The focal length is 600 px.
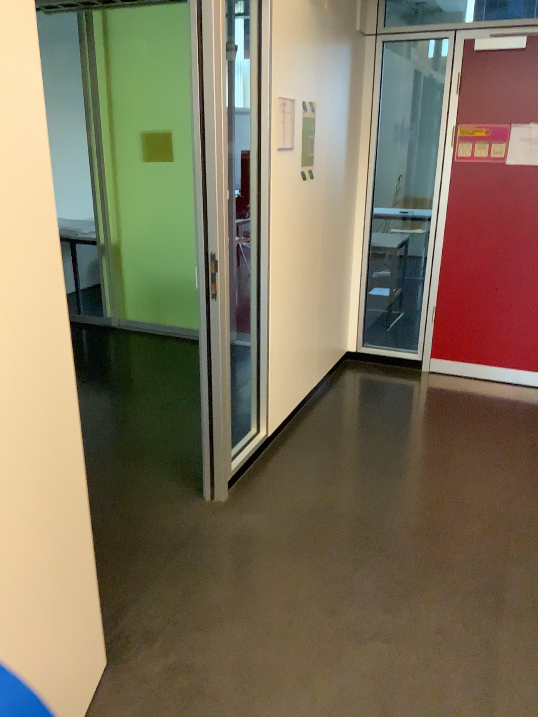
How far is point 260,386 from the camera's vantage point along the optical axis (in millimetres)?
3018

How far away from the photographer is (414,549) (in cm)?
236

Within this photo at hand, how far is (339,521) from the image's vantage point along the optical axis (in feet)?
8.30

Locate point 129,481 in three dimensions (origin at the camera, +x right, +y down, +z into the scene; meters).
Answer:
(-0.66, 0.62, 2.83)

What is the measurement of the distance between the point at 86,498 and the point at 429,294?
8.55 ft

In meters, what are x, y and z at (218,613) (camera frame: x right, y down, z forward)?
(-0.17, 0.90, 2.03)

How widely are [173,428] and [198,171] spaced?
1.61 meters

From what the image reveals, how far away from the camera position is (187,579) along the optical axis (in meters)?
2.18

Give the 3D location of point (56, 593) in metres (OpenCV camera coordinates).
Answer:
(-0.51, 0.59, 1.44)

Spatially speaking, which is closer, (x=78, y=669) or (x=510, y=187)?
(x=78, y=669)

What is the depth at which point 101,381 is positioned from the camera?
403 centimetres

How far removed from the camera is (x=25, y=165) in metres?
1.18

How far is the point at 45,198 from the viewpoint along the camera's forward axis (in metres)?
1.27

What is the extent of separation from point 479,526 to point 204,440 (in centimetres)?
122

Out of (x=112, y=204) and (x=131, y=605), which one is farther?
(x=112, y=204)

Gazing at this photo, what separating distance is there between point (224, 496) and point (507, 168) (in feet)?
8.49

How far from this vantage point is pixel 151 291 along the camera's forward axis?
4961 mm

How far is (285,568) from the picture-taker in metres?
2.24

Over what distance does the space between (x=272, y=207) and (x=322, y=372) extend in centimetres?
150

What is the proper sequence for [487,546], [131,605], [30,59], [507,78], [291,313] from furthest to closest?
1. [507,78]
2. [291,313]
3. [487,546]
4. [131,605]
5. [30,59]

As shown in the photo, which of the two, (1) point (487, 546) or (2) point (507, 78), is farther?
(2) point (507, 78)

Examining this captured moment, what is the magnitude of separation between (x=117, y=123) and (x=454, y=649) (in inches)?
167

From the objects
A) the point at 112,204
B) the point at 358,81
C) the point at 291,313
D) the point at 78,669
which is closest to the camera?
the point at 78,669
